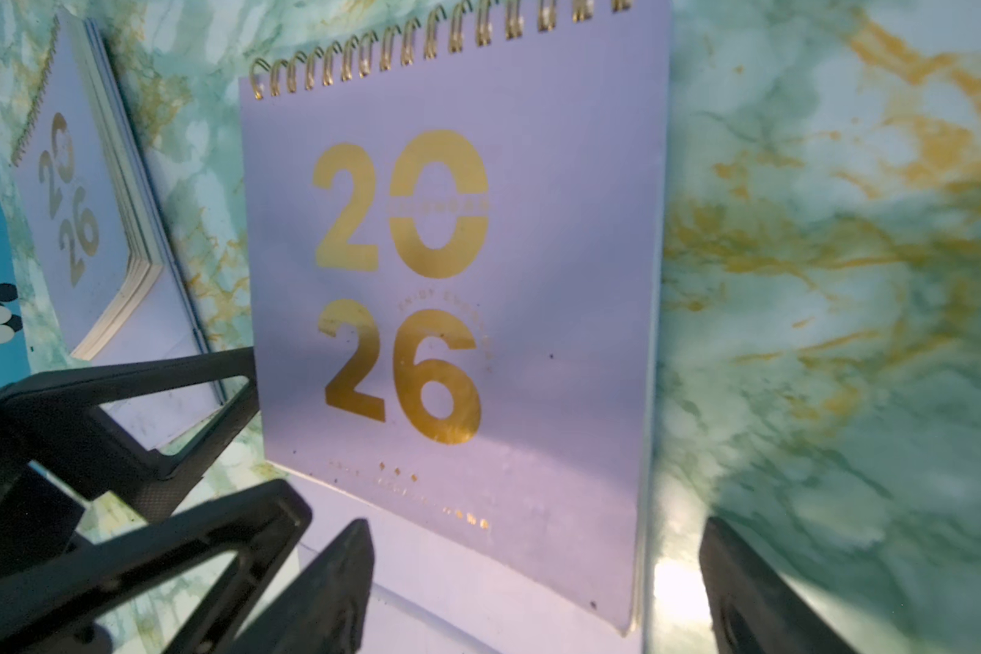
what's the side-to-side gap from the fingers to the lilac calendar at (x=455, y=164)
Left by 0.019 m.
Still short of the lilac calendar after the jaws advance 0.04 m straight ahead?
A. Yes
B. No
A
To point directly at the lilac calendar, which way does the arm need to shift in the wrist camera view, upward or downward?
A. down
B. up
B
